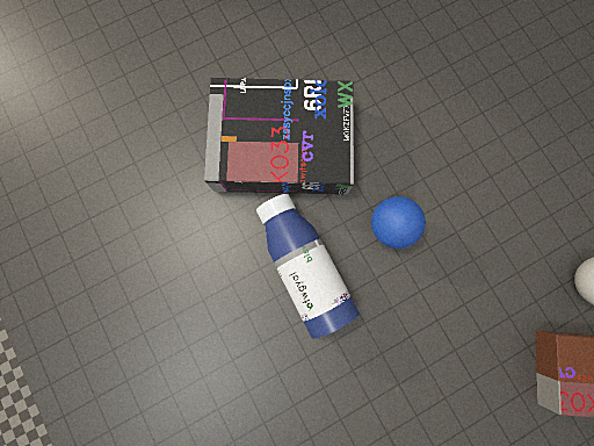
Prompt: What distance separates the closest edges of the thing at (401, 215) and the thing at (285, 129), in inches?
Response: 1.0 inches

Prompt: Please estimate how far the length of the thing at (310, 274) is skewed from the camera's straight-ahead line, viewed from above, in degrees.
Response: 31°

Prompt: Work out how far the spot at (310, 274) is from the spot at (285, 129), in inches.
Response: 4.6 inches

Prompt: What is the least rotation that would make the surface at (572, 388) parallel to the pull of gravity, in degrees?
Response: 90°

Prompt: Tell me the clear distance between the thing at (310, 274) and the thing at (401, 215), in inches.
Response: 1.6 inches

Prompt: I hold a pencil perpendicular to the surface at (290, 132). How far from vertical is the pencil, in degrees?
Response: 0°

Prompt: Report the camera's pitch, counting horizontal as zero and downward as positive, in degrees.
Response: 81°

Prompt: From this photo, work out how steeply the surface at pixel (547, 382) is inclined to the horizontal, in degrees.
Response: 90°

